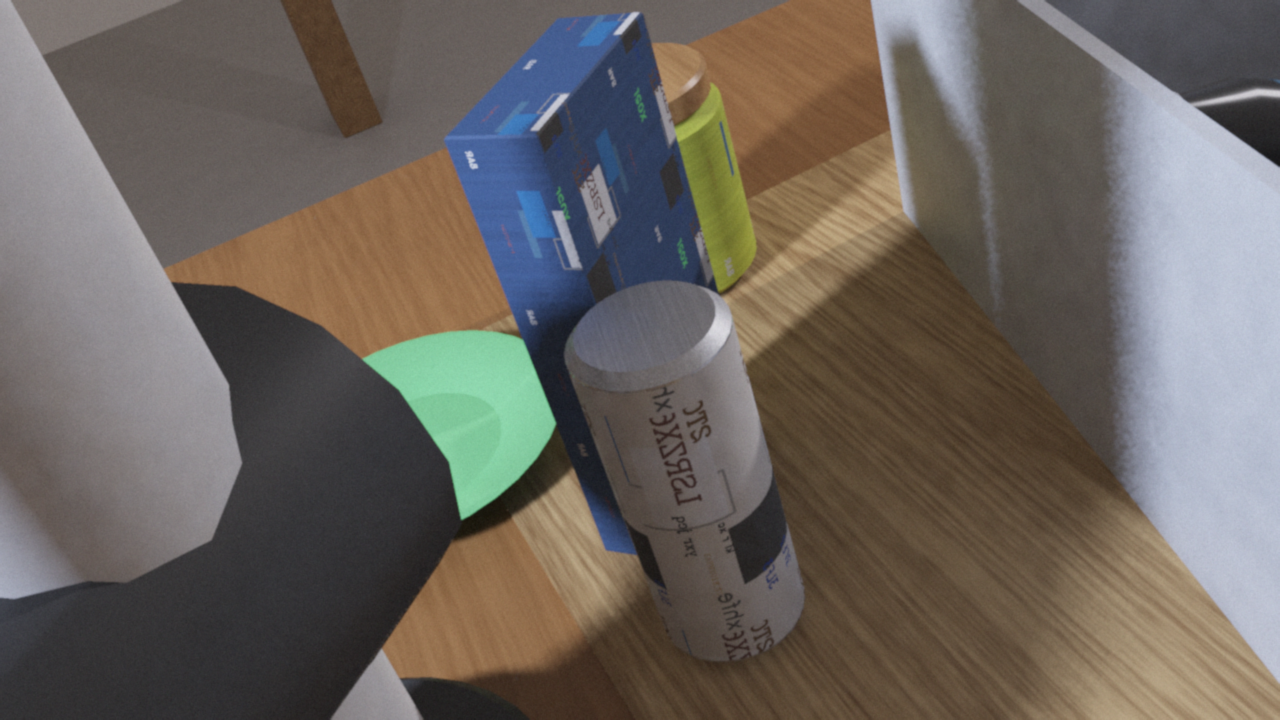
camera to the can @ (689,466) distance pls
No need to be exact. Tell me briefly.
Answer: 0.39 m from the camera.
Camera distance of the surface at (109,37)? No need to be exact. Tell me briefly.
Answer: Maybe 4.34 m.
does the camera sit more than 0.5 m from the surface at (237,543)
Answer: no
